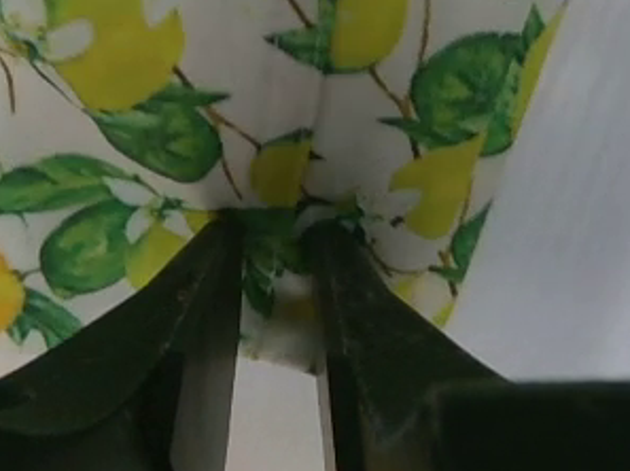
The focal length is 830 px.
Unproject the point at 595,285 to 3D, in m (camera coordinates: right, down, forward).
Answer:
(0.050, 0.009, 0.150)

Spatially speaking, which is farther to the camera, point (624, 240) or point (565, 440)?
point (624, 240)

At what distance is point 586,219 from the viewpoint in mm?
142

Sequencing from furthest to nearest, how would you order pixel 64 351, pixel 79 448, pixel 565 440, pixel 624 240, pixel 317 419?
pixel 317 419 → pixel 624 240 → pixel 64 351 → pixel 79 448 → pixel 565 440

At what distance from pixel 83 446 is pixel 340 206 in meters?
0.081

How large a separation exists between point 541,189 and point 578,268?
0.018 metres

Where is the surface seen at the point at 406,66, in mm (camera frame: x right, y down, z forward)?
(14, -26, 126)

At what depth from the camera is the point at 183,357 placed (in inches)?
3.99

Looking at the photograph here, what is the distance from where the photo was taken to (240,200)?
14.3 centimetres

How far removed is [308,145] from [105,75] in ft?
0.113

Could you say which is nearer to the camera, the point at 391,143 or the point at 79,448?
the point at 79,448

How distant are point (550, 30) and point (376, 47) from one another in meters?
0.026

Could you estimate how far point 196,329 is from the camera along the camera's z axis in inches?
4.39

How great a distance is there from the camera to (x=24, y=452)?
0.058 metres

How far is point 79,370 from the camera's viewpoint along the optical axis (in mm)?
86

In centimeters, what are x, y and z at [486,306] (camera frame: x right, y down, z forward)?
(3.2, 1.3, 15.6)

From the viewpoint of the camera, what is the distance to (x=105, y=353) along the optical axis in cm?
9.1

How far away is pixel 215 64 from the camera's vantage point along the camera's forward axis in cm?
12.7

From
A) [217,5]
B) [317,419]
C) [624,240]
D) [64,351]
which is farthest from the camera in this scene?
[317,419]

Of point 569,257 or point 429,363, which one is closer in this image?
point 429,363

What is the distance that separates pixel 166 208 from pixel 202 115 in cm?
2.0

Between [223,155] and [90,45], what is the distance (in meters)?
0.028

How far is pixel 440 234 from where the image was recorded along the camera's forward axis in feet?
0.481
